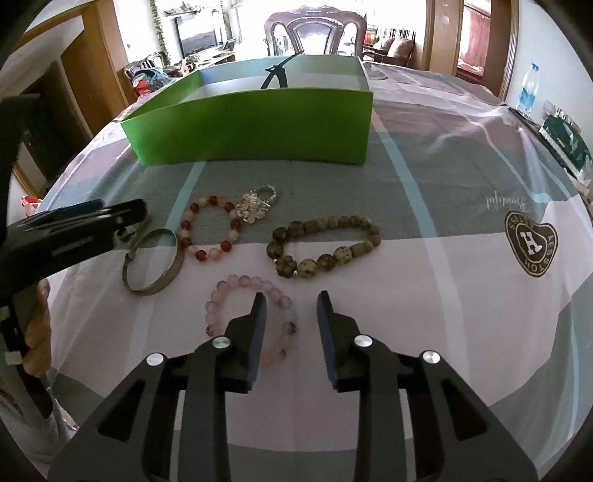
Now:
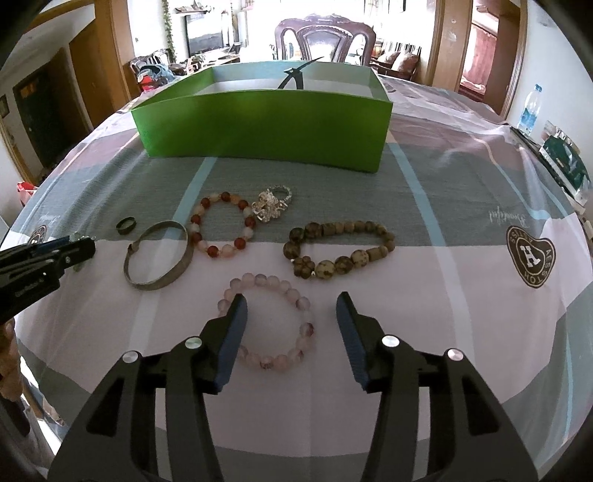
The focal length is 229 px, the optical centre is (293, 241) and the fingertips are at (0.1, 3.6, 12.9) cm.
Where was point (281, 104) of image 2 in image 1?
[265, 104]
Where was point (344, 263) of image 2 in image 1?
[325, 261]
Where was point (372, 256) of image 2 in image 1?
[355, 252]
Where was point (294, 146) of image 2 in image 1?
[278, 144]
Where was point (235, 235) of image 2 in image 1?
[222, 238]
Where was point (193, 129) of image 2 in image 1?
[181, 136]
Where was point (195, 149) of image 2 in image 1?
[185, 155]
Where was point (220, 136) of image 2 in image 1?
[208, 140]
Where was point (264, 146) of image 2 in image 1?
[249, 147]
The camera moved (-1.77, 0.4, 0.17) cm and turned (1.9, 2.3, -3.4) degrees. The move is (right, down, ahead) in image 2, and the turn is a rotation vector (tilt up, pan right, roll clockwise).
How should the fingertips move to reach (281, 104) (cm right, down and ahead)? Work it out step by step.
In image 1: (265, 104)
Lens distortion: too large to triangulate
Depth ≈ 16.5 cm
Right of the camera ≈ -0.9 cm
Down from the camera ≈ -11.3 cm
From the fingertips = (right, down, depth) - fingertips = (-0.9, -11.3, 16.5) - (0.1, 3.6, 12.9) = (-1.0, -14.9, 3.6) cm
Would closing now pinch that exact spot? no
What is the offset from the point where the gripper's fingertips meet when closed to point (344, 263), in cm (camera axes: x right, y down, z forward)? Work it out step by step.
In image 1: (325, 261)
Lens distortion: small
Corrected for the turn = (325, 261) rotated by (-1.9, -2.3, 3.4) degrees = (314, 270)
Parallax in x = 314 - 344 = -30 px
Pixels from centre = 314 - 293 = 21 px
Depth = (focal length * move right - pixels from centre * move ahead) / parallax = (229 * (-1.77) - 21 * 0.17) / (-30) = (-405.33 - 3.57) / (-30) = -408.9 / (-30) = 13.6 cm
Right of the camera = (x - centre x) * depth / focal length = (344 - 293) * 13.6 / 229 = 3.0 cm
Down from the camera = (y - centre y) * depth / focal length = (263 - 241) * 13.6 / 229 = 1.3 cm
From the fingertips = (right, down, depth) - fingertips = (3.0, 1.3, 13.6) - (0.1, 3.6, 12.9) = (2.9, -2.3, 0.7) cm
Would closing now pinch that exact spot? no
